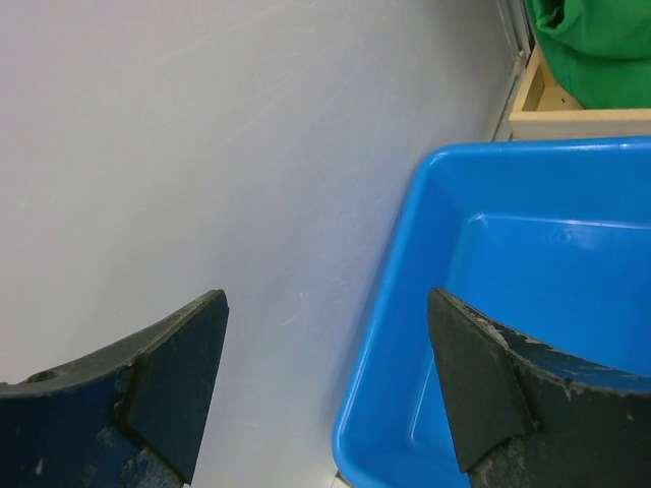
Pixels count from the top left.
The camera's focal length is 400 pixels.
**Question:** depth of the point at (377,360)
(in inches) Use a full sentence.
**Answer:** Seen from the camera, the point at (377,360) lies at a depth of 17.3 inches.

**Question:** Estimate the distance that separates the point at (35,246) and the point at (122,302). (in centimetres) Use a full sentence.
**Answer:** The 3D distance between the point at (35,246) and the point at (122,302) comes to 6.5 centimetres.

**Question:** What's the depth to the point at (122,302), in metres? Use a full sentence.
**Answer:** The distance between the lens and the point at (122,302) is 0.273 metres.

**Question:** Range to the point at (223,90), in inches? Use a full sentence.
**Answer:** From the lens, the point at (223,90) is about 11.7 inches away.

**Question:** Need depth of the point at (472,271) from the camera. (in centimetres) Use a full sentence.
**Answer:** In this image, the depth of the point at (472,271) is roughly 52.7 centimetres.

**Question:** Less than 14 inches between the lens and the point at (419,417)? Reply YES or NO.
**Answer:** NO

